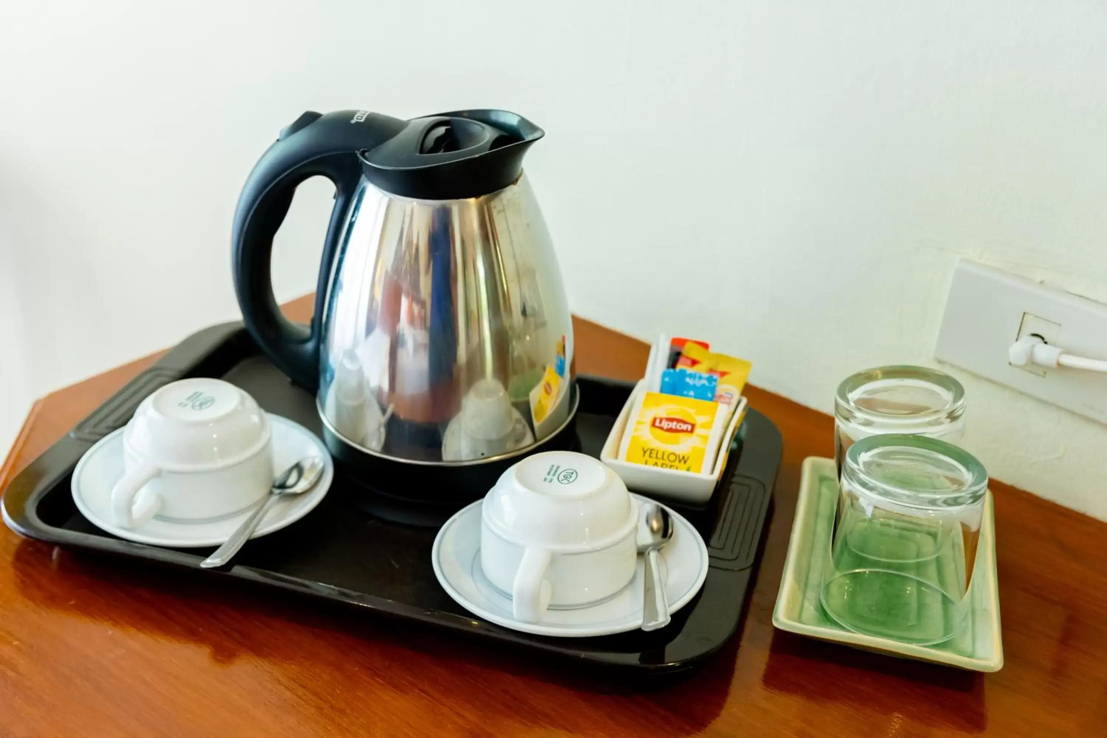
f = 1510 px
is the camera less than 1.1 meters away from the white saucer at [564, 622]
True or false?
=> true
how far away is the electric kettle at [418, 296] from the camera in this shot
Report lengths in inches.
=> 33 inches
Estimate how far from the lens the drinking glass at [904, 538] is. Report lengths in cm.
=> 82 centimeters
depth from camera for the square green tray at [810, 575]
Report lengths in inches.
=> 33 inches
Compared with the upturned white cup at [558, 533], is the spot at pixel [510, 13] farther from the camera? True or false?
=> true
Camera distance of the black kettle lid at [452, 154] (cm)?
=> 81 centimeters
